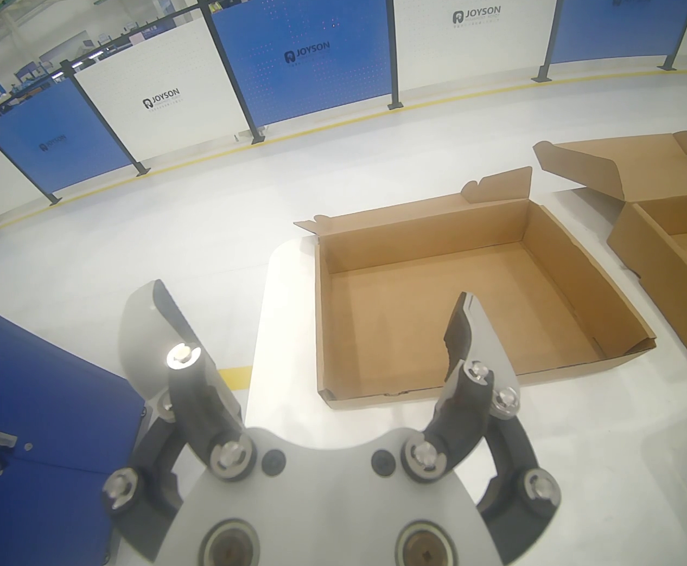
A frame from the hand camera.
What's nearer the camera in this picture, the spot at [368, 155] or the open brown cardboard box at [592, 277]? That would be the open brown cardboard box at [592, 277].
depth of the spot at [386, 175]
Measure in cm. About 186 cm.
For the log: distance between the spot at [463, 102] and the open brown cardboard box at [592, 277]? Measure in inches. I get 113 in.
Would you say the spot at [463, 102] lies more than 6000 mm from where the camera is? no
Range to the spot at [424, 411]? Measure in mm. 280 mm.
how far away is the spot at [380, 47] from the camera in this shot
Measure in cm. Roughly 220 cm.
